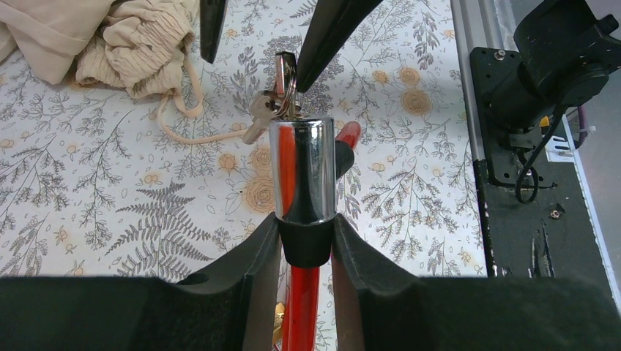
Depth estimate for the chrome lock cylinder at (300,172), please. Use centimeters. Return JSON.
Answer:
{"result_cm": 11.4}
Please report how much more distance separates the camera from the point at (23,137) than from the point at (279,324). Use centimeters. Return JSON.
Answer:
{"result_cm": 6.1}
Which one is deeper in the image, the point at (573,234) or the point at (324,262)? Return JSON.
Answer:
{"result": "point at (573,234)"}
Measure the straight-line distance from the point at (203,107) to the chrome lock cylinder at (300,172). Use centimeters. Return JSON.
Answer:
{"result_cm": 29.5}
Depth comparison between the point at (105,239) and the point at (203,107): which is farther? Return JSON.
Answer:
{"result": "point at (203,107)"}
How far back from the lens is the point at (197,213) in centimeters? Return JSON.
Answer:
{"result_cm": 32.2}
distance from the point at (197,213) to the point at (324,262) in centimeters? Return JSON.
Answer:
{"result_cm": 22.8}
